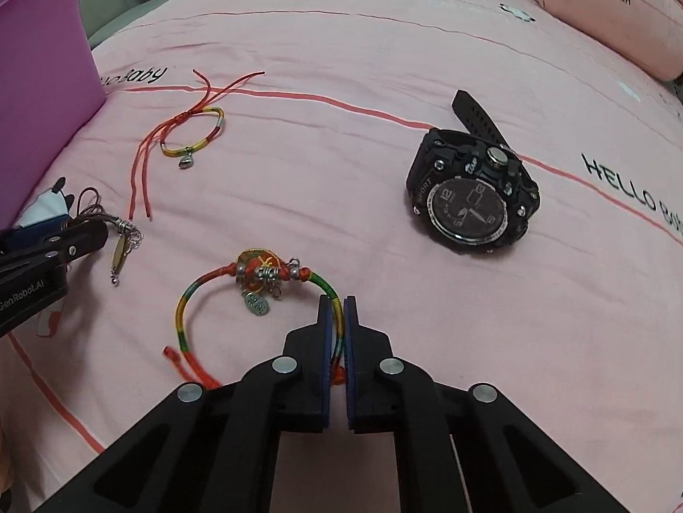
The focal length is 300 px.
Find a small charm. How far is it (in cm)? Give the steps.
Position in the image: (256, 303)
Opposite edges: (244, 292), (266, 313)
Size in the image = sqrt((266 - 244)^2 + (313 - 292)^2) = 30 px
True size: about 1.2 cm
Depth = focal length * true size / size in the image = 300 * 1.2 / 30 = 12.0 cm
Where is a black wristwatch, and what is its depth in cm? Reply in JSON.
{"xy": [472, 191], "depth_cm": 11.6}
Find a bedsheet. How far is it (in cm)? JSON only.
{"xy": [318, 123], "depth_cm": 18.0}
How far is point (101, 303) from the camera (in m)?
0.115
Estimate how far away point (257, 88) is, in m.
0.204
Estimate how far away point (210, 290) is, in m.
0.120
